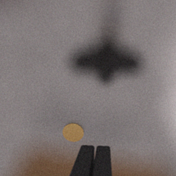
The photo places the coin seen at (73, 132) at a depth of 22 cm.
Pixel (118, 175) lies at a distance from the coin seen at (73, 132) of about 8 cm.
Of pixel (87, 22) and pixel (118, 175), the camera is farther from pixel (118, 175).
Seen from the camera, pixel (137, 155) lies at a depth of 22 cm.
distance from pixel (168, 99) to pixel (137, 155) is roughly 8 cm
